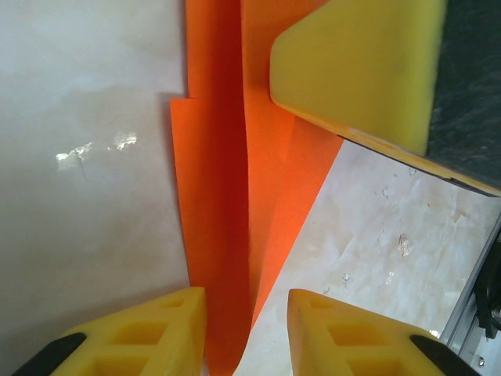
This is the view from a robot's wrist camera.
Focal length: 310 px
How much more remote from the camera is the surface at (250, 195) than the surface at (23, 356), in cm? 2.9
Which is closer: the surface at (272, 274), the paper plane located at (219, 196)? paper plane located at (219, 196)
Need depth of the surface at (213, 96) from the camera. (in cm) 9.5
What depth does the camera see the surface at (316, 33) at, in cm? 6.3
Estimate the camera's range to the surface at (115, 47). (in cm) 7.9
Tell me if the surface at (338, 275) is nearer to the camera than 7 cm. No
